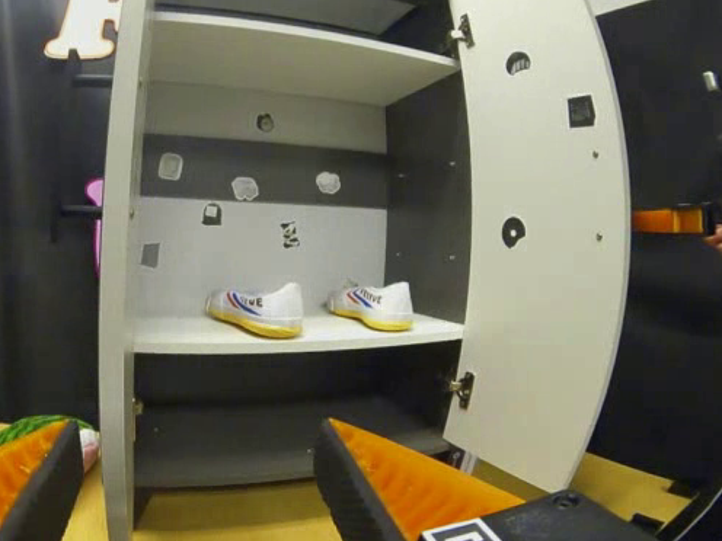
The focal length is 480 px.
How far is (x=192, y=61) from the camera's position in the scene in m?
0.595

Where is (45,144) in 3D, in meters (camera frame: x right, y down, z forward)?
(-0.654, -0.302, 0.782)

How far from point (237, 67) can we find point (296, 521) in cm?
77.7

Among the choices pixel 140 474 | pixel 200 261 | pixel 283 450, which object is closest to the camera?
pixel 140 474

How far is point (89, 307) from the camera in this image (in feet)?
2.839

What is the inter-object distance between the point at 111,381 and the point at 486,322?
482mm

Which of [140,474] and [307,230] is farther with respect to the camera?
[307,230]

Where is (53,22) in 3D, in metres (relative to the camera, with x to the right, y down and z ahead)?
(-0.667, -0.660, 0.751)

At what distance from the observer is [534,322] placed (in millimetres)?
526

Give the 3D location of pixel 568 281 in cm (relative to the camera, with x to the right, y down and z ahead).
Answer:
(23.6, 2.0, 48.4)

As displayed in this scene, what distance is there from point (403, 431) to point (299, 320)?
276 mm

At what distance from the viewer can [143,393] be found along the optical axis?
661mm

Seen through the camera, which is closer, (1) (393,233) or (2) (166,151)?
(2) (166,151)

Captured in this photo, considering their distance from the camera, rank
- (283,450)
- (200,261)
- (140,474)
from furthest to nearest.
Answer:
(200,261), (283,450), (140,474)

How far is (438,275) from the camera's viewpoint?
2.364 ft

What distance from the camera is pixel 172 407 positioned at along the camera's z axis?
0.662 metres

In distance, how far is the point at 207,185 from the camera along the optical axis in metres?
0.718

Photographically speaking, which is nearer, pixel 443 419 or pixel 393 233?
pixel 443 419

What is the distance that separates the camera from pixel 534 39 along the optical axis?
1.592 ft

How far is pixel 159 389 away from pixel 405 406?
1.333 ft

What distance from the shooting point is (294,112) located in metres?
0.779

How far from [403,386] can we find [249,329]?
1.120ft

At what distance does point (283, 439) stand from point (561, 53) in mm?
656
